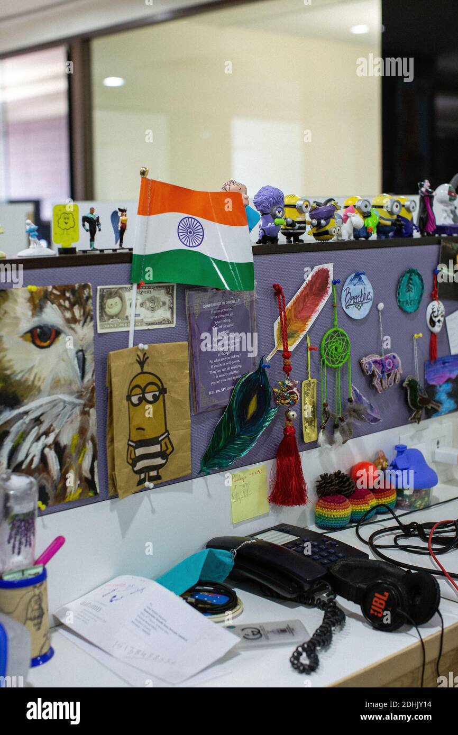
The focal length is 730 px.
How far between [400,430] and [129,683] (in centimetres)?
76

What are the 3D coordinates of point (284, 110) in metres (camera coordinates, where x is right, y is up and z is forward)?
(0.25, 1.17, 3.34)

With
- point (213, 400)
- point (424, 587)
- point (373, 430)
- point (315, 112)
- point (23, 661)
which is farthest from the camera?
point (315, 112)

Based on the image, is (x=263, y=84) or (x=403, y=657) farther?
(x=263, y=84)

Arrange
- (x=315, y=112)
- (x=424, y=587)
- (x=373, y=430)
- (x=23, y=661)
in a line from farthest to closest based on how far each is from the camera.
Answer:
(x=315, y=112), (x=373, y=430), (x=424, y=587), (x=23, y=661)

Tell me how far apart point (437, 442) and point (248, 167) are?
2305mm

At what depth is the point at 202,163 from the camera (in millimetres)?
3576

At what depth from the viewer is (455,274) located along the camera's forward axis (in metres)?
1.43

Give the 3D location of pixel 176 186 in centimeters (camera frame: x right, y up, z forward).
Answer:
(-7, 24, 96)

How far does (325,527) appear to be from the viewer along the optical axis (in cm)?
117

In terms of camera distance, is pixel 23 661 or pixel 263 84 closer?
pixel 23 661

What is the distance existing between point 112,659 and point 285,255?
2.05 feet

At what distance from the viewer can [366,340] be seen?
1269 mm

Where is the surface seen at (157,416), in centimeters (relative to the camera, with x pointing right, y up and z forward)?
(-9, -6, 97)

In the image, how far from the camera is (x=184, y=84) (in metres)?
3.55

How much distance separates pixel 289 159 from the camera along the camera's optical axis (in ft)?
10.9

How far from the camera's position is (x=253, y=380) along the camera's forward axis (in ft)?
3.54

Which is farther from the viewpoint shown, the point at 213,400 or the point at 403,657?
the point at 213,400

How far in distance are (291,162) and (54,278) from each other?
104 inches

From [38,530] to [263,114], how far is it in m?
2.88

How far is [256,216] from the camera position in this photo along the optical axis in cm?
109

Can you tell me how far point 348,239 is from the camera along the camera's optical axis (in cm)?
125

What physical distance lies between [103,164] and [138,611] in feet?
11.2
